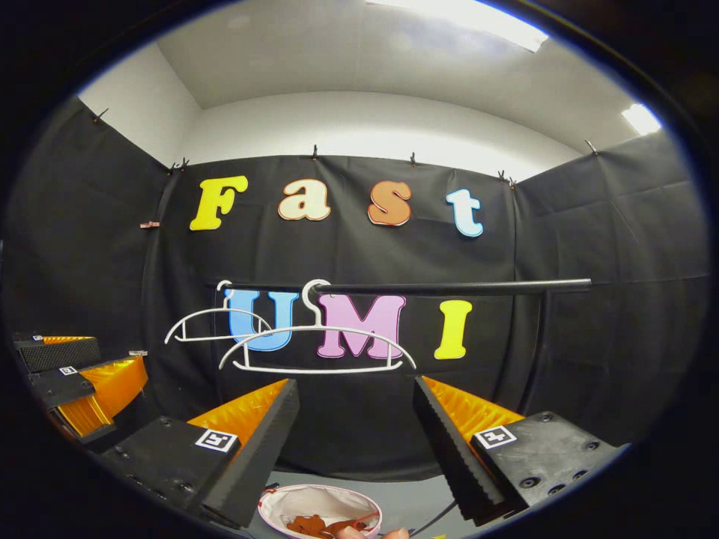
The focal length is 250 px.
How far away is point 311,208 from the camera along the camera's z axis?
3.362 feet

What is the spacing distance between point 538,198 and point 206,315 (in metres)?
1.86

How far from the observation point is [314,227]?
1013 millimetres

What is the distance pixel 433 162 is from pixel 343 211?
2.274 ft

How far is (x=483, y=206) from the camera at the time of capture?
1153 millimetres

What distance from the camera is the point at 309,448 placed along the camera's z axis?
0.83 meters

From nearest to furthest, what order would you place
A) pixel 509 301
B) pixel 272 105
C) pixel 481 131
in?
pixel 509 301
pixel 272 105
pixel 481 131

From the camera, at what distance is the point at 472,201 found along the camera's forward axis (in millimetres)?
1152

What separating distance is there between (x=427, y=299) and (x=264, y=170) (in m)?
1.04

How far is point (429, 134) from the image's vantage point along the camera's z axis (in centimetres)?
146.0

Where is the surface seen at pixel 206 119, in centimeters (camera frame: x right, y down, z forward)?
(-107.9, -123.6, 111.4)

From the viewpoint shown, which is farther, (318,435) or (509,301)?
(509,301)

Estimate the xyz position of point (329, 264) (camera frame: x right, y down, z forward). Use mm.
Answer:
(-126, -23, 992)

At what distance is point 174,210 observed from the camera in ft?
2.98

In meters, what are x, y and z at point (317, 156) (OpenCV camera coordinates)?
(-0.207, -0.658, 1.089)

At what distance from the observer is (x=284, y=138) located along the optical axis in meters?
1.23

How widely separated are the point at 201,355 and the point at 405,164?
58.57 inches

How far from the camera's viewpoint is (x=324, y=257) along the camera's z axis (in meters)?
0.99

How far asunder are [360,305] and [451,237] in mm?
561

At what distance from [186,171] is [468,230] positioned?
5.080ft

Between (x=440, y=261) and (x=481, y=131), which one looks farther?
(x=481, y=131)

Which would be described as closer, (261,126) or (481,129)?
(261,126)

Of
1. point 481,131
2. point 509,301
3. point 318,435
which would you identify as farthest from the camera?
point 481,131
